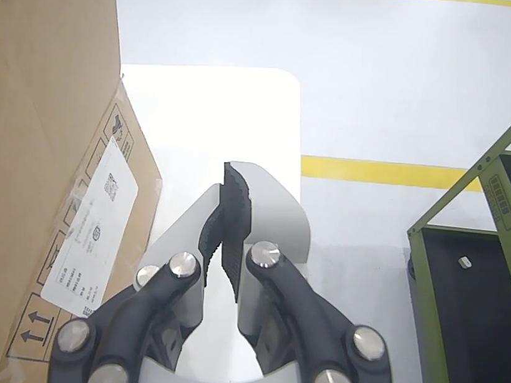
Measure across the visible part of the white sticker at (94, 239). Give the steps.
Physical size ≈ 12.8 cm
Opposite edges: (65, 309), (127, 165)
Size in the image = √((127 - 65)² + (309 - 165)²) = 157 px
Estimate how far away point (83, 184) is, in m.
0.208
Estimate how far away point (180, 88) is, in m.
0.479
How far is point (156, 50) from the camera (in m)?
1.635
